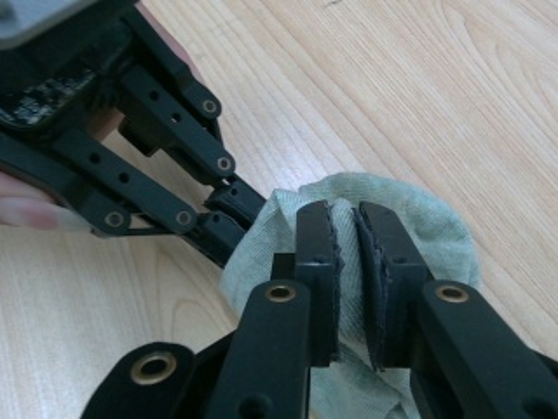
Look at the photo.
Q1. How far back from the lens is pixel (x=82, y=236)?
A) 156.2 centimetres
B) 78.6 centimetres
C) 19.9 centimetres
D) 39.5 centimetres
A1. C)

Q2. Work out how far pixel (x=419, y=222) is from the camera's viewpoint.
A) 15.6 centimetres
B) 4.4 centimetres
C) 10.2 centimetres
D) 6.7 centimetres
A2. A)

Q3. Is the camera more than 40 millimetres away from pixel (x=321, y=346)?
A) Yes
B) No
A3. A)

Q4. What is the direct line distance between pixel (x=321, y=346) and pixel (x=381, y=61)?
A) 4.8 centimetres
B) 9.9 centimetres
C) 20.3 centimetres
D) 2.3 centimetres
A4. C)

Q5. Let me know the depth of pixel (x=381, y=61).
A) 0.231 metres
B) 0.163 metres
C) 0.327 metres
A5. A)

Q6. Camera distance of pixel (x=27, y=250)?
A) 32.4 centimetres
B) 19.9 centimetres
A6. B)

